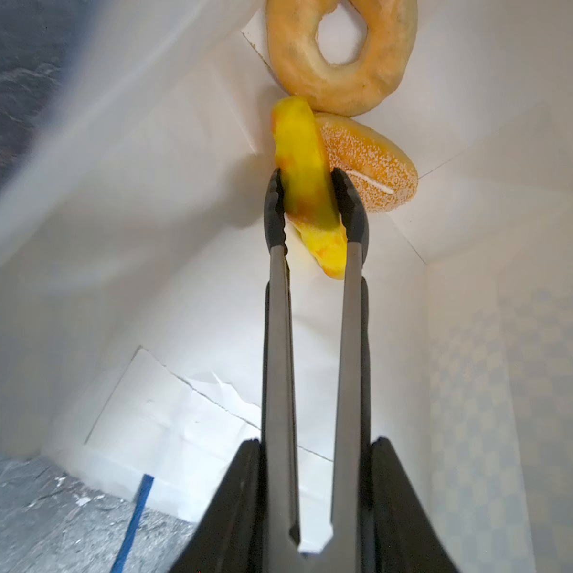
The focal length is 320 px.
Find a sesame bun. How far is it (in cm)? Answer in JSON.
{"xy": [370, 168], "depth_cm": 20.2}
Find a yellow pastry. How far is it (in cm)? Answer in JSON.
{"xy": [308, 183], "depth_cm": 15.9}
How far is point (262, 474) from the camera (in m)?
0.079
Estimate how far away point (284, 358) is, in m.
0.094
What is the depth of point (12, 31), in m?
0.163
